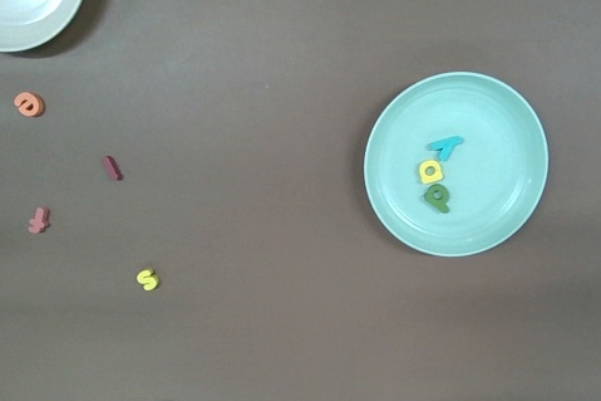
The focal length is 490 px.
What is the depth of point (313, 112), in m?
0.537
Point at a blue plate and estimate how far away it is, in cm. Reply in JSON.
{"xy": [464, 213], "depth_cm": 55.8}
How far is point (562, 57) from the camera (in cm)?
51.7
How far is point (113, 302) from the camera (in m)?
0.599
